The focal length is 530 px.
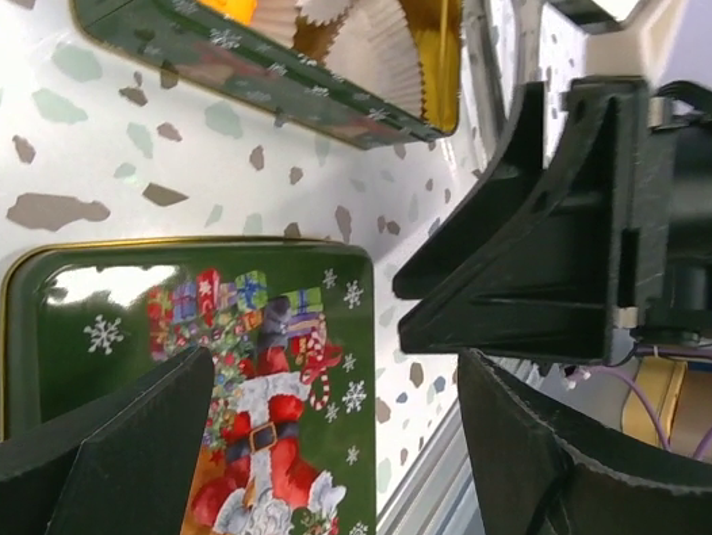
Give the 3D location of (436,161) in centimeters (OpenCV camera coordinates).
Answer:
(5.5, -7.2, 35.8)

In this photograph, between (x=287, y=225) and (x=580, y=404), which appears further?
(x=580, y=404)

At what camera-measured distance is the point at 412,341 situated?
8.49 inches

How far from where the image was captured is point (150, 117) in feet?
0.648

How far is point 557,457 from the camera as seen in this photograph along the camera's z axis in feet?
0.251

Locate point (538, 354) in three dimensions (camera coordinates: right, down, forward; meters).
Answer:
(0.072, 0.034, 0.207)

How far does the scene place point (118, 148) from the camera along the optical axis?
0.618 ft

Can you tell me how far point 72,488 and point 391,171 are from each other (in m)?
0.266

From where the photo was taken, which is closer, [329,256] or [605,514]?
[605,514]

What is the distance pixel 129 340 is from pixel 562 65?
53.5 cm

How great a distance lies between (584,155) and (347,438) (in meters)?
0.172

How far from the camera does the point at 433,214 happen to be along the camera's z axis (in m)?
0.356

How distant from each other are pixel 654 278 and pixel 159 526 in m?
0.185

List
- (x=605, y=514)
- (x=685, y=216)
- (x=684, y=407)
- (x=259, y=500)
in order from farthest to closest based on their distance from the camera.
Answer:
(x=684, y=407) → (x=259, y=500) → (x=685, y=216) → (x=605, y=514)

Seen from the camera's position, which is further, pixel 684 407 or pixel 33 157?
pixel 684 407

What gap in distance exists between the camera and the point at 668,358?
78.8cm

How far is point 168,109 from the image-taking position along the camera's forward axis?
20.3cm

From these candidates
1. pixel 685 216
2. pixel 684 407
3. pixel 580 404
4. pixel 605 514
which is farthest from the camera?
pixel 684 407

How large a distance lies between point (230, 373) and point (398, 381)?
0.477 feet

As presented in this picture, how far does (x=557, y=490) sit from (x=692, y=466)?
18mm

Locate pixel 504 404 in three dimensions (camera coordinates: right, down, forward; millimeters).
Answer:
(29, 27, 102)

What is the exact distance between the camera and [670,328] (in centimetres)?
44.7

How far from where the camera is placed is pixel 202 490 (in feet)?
0.652
